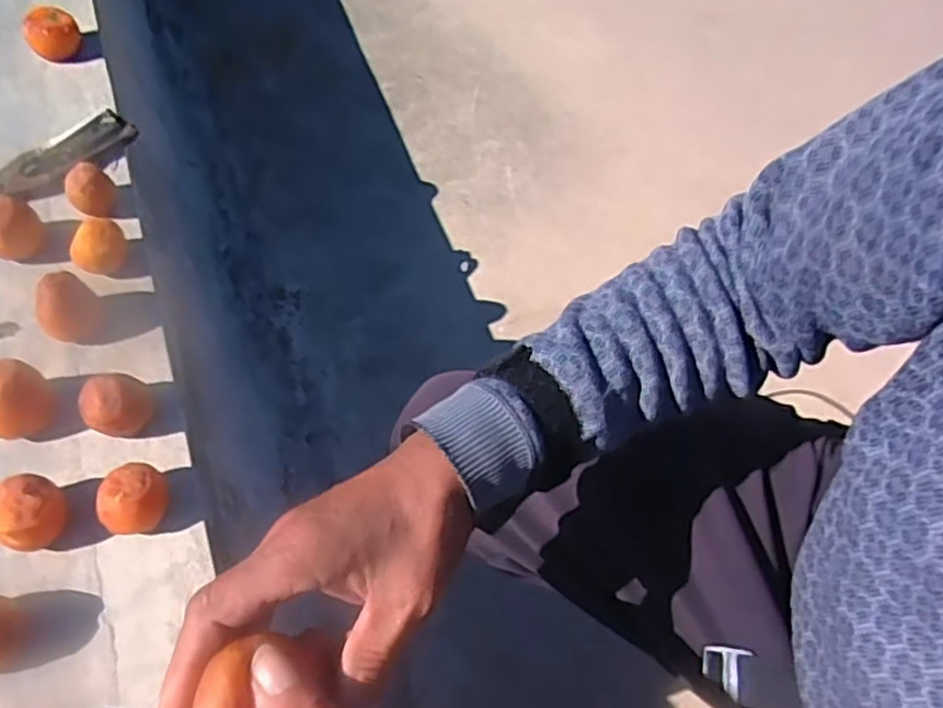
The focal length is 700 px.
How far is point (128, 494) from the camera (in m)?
0.49
